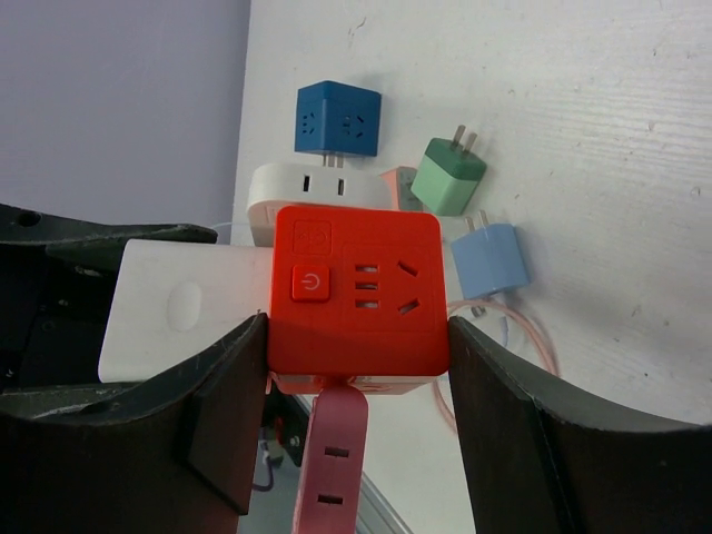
When the spot at pixel (583,335) and the spot at pixel (375,83) are compared by camera distance, the farther is the spot at pixel (375,83).
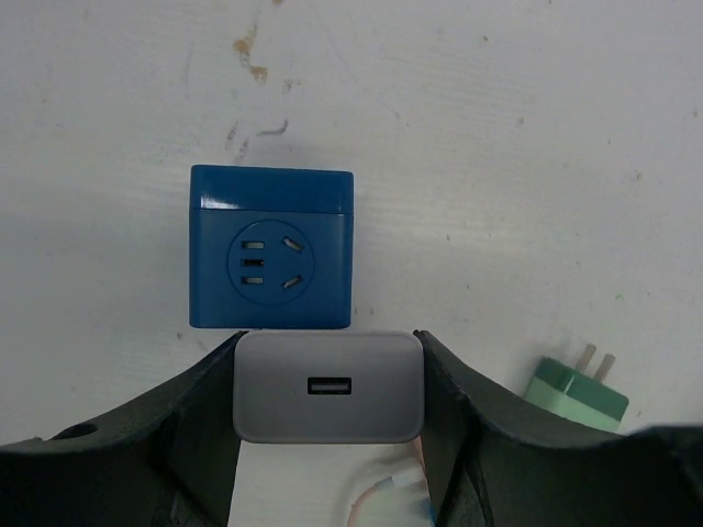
When the spot at pixel (666,199) and the spot at pixel (77,68) are compared by camera distance, the farther is the spot at pixel (666,199).
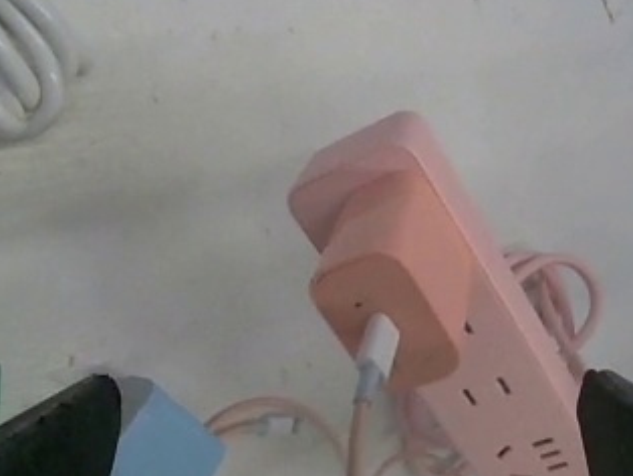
When the spot at pixel (13,325) and the spot at pixel (240,146) are compared by camera distance, the farther is the spot at pixel (240,146).
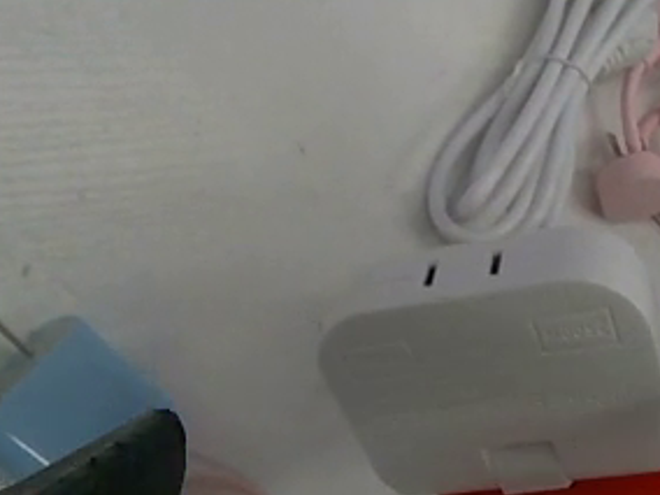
When the spot at pixel (235,328) and the spot at pixel (61,377) are compared by camera distance, the farther is the spot at pixel (235,328).
